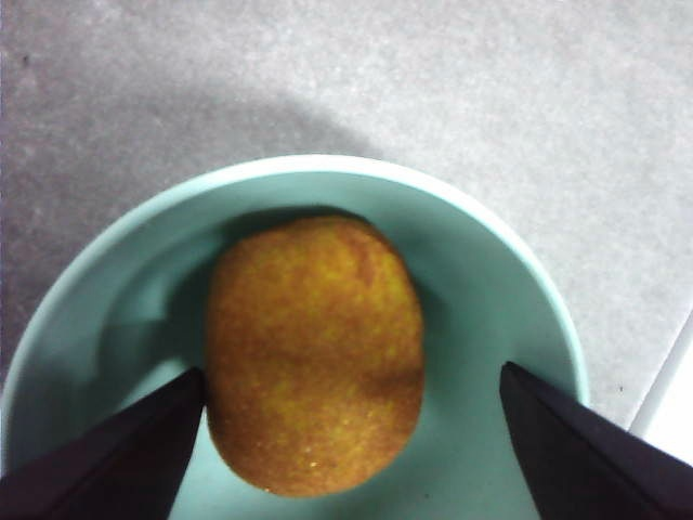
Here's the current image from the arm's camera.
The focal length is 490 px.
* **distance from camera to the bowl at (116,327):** 11.6 centimetres
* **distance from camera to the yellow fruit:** 10.8 centimetres
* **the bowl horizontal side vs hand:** left
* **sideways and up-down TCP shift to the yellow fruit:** left: 0.9 centimetres, up: 2.0 centimetres
